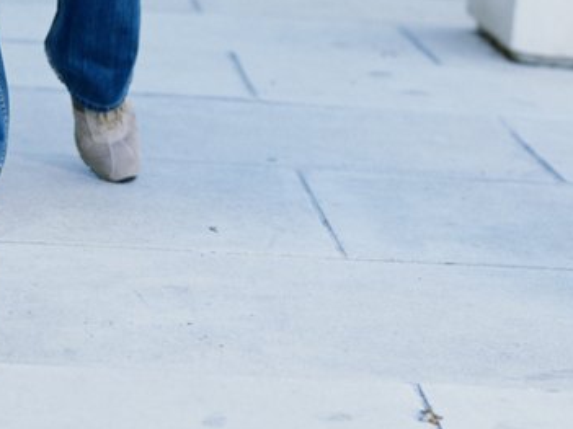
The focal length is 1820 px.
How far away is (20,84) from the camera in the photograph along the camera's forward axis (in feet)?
16.1

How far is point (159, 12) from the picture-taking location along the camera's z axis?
6.21 m

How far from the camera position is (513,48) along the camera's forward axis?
19.2ft

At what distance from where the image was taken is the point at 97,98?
155 inches

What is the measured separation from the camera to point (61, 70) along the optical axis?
155 inches

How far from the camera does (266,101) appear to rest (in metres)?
5.00

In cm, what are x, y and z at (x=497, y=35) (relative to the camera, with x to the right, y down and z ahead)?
(69, -59, 604)

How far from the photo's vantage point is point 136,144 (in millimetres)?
4036

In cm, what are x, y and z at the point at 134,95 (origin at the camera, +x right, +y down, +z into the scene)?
(-41, -32, 493)

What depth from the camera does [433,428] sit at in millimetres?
2867

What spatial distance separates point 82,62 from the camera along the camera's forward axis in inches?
153
